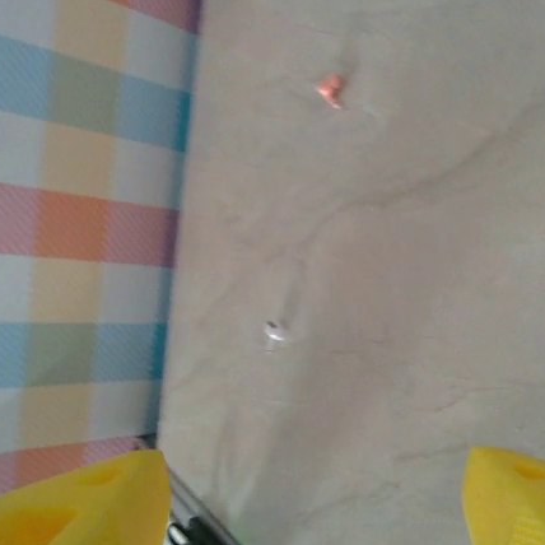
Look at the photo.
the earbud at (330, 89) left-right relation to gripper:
Right.
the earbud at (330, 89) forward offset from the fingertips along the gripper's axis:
386 millimetres.
